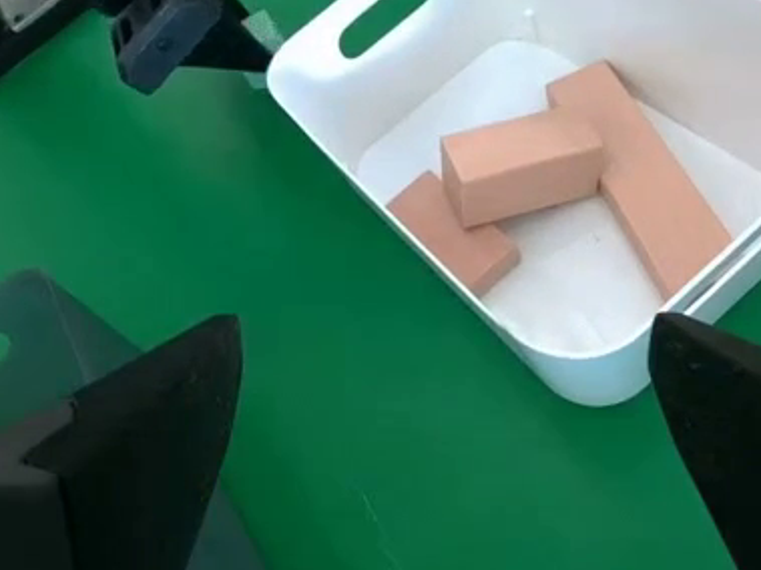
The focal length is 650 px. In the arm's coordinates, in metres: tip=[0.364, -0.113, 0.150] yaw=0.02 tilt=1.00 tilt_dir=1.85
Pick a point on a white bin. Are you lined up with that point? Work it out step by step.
White bin: at (563, 290)
Going straight down, the gripper lands at: (567, 504)
Gap right in the image ≈ 0.011 m
Gap up in the image ≈ 0.082 m
Image right, in the arm's axes = (cos(yaw), sin(yaw)) = (cos(0.02), sin(0.02)) = (1.000, 0.020)
Image up, in the arm's axes = (-sin(yaw), cos(yaw)) = (-0.020, 1.000)
Move = gap right × image right + gap up × image up = 0.011 × (1.000, 0.020) + 0.082 × (-0.020, 1.000) = (0.009, 0.082) m
Target = tip + move = (0.364, -0.113) + (0.009, 0.082) = (0.373, -0.031) m
Distance to move = √(0.009² + 0.082²) = 0.082 m
Lined up (within 0.02 m)? 0.082 ≥ 0.02, so no
